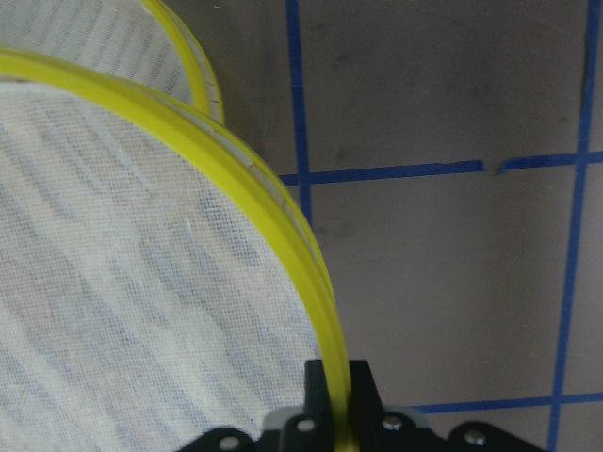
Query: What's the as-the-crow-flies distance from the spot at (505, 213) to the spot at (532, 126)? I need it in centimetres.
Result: 7.6 cm.
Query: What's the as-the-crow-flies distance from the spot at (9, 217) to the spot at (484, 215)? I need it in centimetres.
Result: 34.7 cm.
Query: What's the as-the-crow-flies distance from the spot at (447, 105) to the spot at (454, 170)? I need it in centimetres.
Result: 5.5 cm.
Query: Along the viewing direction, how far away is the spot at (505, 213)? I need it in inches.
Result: 15.0 in.
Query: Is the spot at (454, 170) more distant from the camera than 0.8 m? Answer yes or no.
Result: No.
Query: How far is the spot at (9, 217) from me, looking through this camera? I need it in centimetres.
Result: 15.2 cm.
